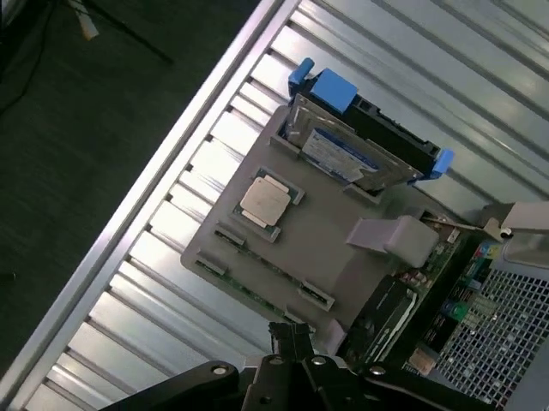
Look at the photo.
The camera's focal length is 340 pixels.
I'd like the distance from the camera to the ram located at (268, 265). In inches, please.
14.3 in
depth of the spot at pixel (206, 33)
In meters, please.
1.241 m
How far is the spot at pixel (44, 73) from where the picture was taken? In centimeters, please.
122.4 cm
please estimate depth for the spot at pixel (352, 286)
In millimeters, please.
366 mm
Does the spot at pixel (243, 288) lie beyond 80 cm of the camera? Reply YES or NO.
NO
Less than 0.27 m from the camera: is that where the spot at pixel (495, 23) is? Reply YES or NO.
NO
